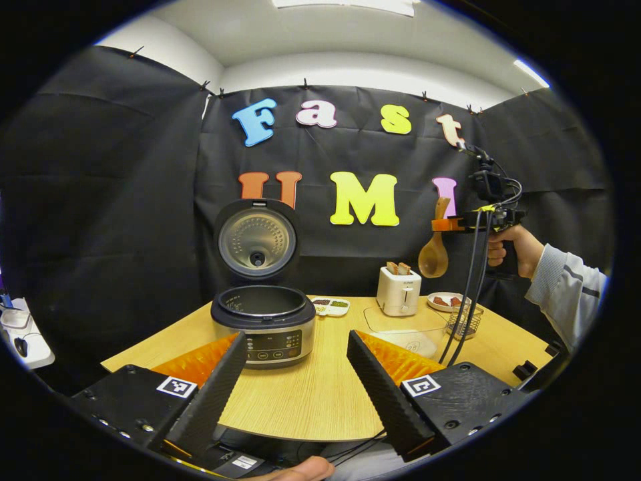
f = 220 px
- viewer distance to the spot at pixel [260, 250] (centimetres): 54.5
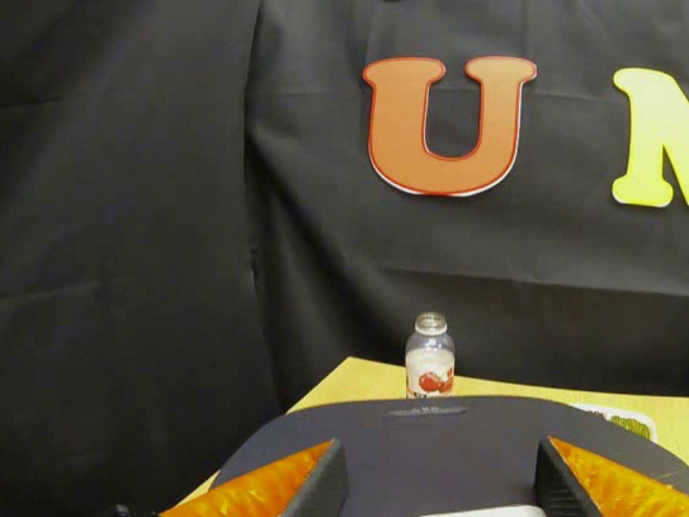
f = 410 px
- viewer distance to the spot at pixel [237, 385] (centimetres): 83.9
